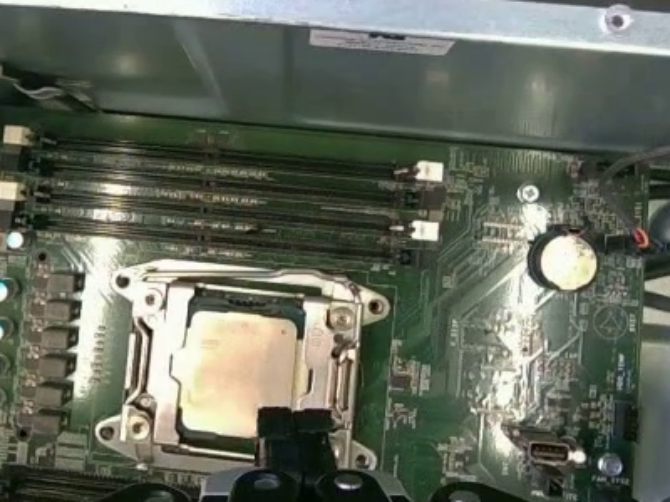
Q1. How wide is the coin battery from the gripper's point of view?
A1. 1.0in

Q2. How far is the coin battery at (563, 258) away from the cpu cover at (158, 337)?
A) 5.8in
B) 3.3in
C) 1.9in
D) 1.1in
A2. A

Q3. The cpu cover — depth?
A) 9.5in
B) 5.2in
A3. A

